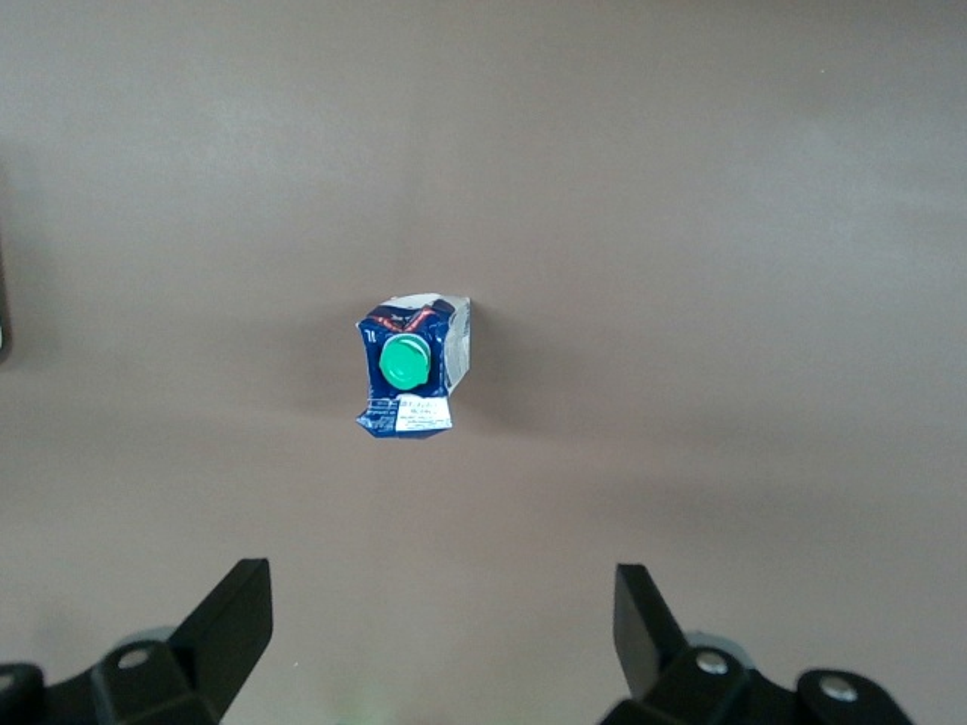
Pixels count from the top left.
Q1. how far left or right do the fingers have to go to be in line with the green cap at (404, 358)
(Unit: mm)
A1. Left by 39 millimeters

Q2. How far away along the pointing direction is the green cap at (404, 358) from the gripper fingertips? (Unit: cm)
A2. Around 20.7 centimeters

